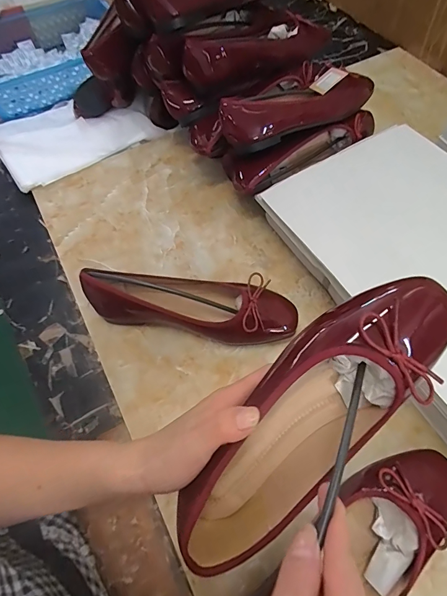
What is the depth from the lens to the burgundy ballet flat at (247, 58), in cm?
53.7
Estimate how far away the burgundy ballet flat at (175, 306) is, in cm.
44.5
